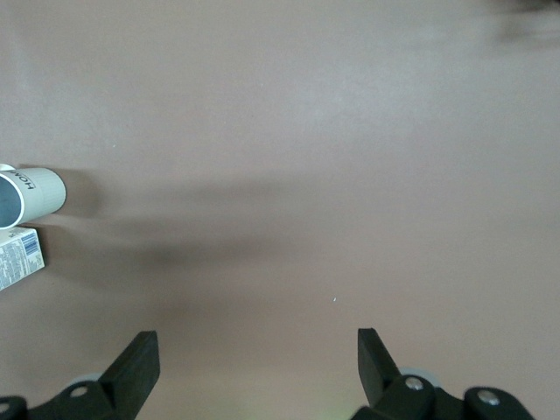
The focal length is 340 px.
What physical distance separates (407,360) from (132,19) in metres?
0.711

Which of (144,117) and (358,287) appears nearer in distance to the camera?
(144,117)

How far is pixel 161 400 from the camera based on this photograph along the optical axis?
645 mm

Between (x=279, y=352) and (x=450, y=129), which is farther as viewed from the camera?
(x=279, y=352)

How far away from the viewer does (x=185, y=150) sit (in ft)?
1.756

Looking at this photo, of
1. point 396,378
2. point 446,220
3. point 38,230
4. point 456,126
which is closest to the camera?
point 396,378

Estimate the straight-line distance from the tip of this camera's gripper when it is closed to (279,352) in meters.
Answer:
0.484

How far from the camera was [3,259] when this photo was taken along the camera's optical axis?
49.7cm

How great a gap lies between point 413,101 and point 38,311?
29.17 inches

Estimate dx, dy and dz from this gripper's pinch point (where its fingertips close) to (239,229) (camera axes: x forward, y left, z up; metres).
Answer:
(0.396, 0.060, 0.030)

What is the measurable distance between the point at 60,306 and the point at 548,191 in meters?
0.845

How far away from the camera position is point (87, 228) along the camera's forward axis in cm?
57.5

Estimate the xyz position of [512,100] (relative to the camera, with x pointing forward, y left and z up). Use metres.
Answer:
(0.491, -0.337, 0.163)

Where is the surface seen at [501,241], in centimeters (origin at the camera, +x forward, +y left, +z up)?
(53.9, -35.3, -4.9)

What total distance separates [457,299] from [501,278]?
7.8 cm

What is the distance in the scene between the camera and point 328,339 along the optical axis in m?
0.595

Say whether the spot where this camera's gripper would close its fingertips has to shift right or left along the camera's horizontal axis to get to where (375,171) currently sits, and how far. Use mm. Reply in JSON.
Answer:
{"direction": "right", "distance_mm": 156}

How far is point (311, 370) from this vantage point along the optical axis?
611 millimetres

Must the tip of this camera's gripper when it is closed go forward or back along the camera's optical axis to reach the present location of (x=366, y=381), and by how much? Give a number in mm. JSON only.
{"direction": "back", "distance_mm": 29}

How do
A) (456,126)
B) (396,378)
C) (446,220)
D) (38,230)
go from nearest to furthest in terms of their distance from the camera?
(396,378) < (456,126) < (446,220) < (38,230)

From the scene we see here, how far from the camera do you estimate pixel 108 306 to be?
0.606m

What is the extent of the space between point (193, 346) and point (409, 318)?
38.7cm

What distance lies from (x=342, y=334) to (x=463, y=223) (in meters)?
0.274

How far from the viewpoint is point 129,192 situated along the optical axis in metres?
0.556

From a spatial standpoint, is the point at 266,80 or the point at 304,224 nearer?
the point at 266,80

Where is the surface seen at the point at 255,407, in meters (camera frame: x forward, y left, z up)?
(0.637, 0.051, -0.371)

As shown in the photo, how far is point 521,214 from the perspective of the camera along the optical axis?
1.730ft
